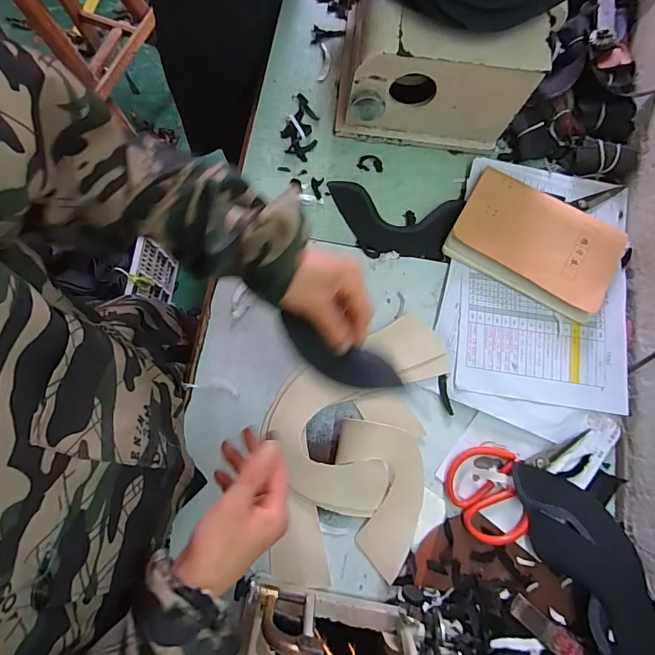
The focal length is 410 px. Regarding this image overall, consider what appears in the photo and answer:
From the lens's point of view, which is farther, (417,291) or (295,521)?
(417,291)

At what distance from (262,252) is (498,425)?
372 mm

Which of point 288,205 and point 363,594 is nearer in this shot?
point 288,205

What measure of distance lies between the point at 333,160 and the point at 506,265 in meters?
0.280

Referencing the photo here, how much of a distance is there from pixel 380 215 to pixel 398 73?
6.93 inches

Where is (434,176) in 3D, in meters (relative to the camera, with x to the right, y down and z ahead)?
(0.155, -0.222, 0.594)

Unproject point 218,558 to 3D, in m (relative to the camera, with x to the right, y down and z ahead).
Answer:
(-0.081, 0.170, 0.312)

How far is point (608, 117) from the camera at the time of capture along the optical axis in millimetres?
601

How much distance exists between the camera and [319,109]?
23.73 inches

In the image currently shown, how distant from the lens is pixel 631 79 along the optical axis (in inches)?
23.82

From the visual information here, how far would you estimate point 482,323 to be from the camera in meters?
0.540

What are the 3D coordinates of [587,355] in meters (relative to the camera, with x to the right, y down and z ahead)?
(0.328, 0.033, 0.540)

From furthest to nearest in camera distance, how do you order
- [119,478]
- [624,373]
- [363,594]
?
1. [624,373]
2. [363,594]
3. [119,478]

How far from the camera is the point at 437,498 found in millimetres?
510

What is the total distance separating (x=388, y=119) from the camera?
22.43 inches

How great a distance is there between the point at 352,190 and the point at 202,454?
1.330 feet

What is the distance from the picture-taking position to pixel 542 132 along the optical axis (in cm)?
58.1

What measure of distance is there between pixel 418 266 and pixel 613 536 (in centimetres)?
37.9

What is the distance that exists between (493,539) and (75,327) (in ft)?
1.609

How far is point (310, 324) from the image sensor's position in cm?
36.8

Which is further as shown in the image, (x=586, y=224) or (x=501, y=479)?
(x=586, y=224)

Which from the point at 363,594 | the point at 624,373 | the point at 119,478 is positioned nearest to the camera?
the point at 119,478

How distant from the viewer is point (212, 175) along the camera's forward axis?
33.4 cm
